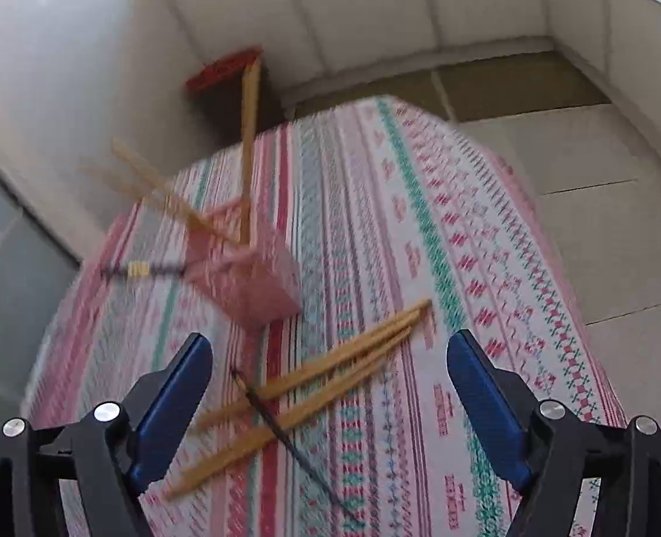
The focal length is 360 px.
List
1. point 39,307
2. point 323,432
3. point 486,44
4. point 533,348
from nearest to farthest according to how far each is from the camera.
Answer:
point 533,348, point 323,432, point 39,307, point 486,44

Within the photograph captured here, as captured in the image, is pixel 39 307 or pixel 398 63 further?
pixel 398 63

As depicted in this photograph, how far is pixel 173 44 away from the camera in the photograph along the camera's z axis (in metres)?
0.918

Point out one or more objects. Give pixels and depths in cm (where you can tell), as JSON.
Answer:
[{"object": "thin black chopstick", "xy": [287, 440], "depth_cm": 27.4}, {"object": "gold band", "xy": [138, 270]}, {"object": "pink slotted holder", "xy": [250, 273], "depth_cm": 28.6}]

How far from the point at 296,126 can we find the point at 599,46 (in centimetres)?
82.0

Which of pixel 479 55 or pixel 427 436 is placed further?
pixel 479 55

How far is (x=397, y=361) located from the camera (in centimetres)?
28.4

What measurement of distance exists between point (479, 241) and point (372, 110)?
297 mm

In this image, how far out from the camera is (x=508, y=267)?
11.56 inches

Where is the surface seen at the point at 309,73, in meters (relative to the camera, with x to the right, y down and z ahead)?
(-0.072, -0.656, 1.102)

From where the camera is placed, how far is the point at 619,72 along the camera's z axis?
0.565 metres

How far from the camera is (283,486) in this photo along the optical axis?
0.250 metres

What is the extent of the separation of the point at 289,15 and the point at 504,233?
1011 millimetres

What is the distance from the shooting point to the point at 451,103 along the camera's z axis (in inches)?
36.31

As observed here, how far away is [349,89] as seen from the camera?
3.766ft

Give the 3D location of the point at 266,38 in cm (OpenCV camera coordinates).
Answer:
(-21.0, -74.2, 99.6)

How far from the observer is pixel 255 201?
0.486 m

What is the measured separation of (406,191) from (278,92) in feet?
3.201
